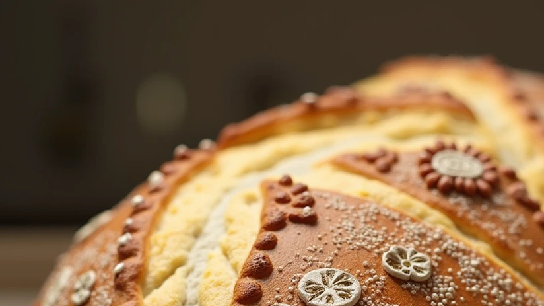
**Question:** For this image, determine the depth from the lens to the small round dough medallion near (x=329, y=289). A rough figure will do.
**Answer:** 49 cm

